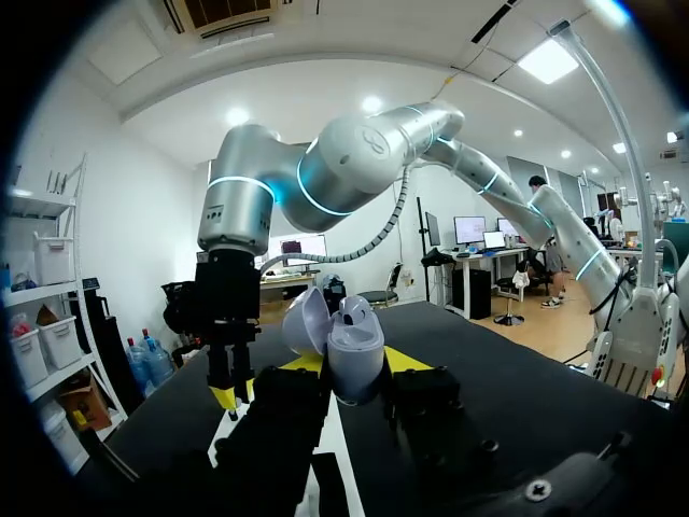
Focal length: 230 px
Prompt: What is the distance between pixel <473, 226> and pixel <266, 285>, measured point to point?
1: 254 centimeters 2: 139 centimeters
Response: 1

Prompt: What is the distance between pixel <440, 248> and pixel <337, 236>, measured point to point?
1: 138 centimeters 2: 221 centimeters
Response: 1

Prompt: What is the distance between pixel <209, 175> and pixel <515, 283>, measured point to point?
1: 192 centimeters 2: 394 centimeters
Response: 2

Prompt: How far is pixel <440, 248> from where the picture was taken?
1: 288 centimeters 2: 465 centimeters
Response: 1

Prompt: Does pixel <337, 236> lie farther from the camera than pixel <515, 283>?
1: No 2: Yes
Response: 2

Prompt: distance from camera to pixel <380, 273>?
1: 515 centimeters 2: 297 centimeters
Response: 2

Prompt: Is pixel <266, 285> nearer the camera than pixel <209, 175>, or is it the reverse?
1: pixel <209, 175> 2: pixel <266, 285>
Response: 2

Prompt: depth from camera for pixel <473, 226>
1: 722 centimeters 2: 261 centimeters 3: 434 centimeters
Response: 2

